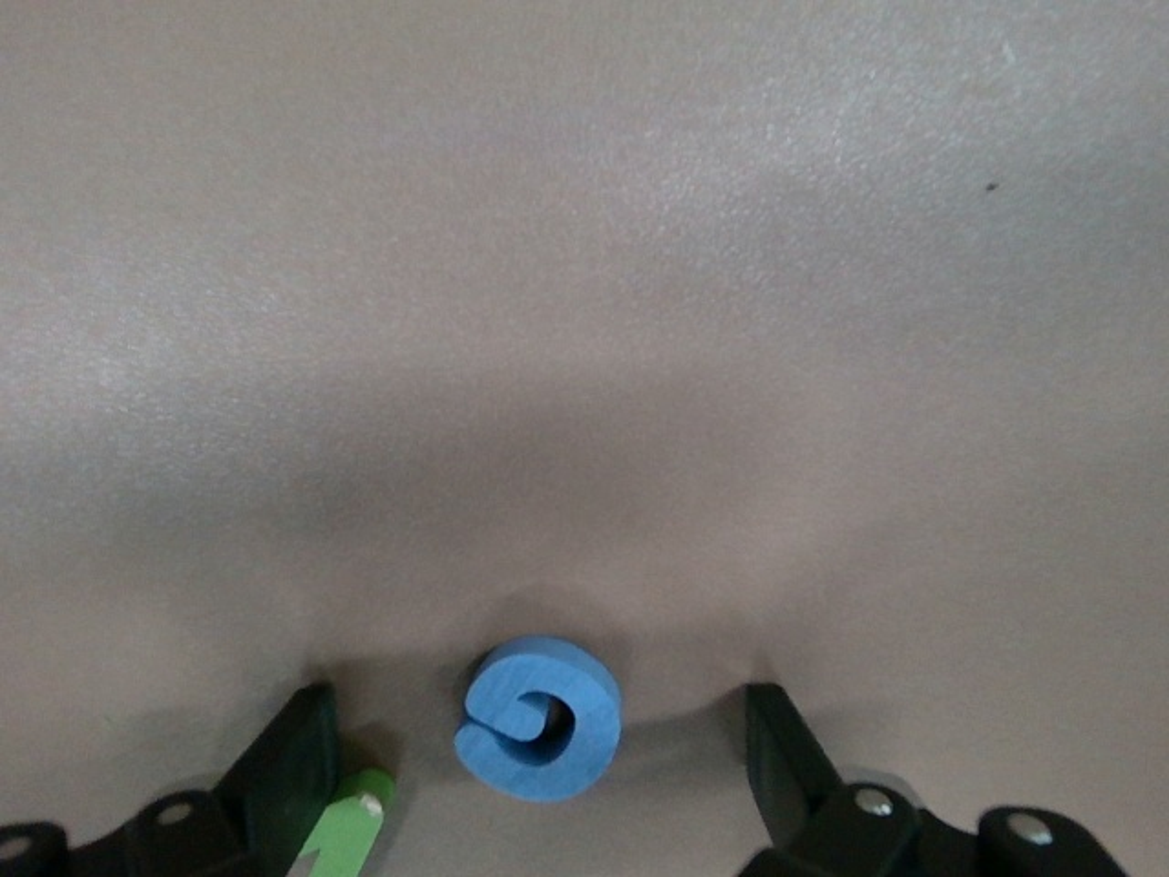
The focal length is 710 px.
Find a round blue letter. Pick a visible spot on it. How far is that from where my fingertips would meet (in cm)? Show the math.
Where the fingertips would meet: pixel (542, 698), depth ≈ 16.4 cm
Round blue letter: pixel (541, 717), depth ≈ 13.6 cm
Forward = object depth - fingertip depth = 13.6 - 16.4 = -2.8 cm
Right of the fingertips ≈ 0.2 cm
Down from the fingertips ≈ -0.6 cm
Total distance = sqrt(forward^2 + right^2 + down^2) = sqrt((-2.8)^2 + 0.2^2 + (-0.6)^2) = 2.9 cm
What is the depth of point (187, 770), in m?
0.150
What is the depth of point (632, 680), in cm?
14.3
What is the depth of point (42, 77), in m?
0.124
